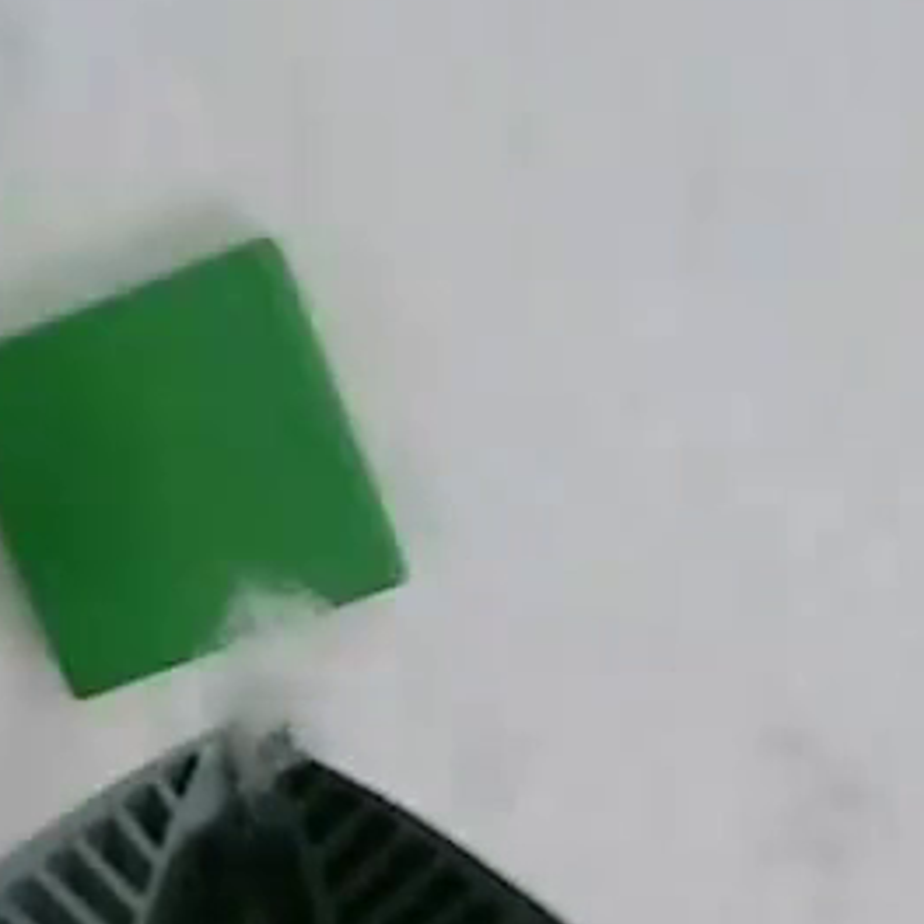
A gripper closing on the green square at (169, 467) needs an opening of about 3.8 cm.
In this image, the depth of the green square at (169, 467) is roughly 15.8 cm.
